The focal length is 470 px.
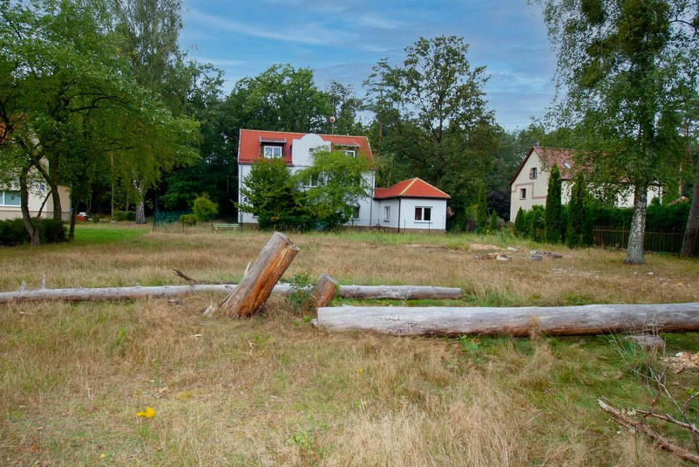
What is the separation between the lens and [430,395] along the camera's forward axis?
13.8 feet

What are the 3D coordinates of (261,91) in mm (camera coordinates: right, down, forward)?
(-8398, -13546, 44829)

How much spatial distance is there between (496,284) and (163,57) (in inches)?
1142

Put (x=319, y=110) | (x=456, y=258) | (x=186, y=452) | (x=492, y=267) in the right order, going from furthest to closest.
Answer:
(x=319, y=110)
(x=456, y=258)
(x=492, y=267)
(x=186, y=452)

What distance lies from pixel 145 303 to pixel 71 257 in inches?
299

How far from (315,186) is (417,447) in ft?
97.8

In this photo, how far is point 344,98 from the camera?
53016mm

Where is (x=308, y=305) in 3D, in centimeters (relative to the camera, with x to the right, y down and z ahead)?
(-62, 110, 719)

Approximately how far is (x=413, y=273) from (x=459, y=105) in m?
31.8

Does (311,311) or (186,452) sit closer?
(186,452)

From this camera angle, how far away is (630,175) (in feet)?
47.7

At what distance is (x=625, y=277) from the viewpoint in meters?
12.1

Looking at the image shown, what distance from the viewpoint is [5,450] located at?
10.1ft

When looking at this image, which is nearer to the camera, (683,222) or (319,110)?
(683,222)

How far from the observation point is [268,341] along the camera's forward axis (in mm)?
5794

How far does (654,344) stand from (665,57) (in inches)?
469

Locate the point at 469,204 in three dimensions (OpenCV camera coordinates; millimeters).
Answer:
(10525, -2539, 42543)

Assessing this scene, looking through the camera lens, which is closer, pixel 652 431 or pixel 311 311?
pixel 652 431

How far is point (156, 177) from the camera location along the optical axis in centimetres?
2208

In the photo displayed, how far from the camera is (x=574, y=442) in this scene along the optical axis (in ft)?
11.2

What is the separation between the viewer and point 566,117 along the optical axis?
15844 mm

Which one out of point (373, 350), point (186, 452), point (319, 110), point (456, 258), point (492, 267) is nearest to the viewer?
point (186, 452)

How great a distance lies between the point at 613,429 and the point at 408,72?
129 ft
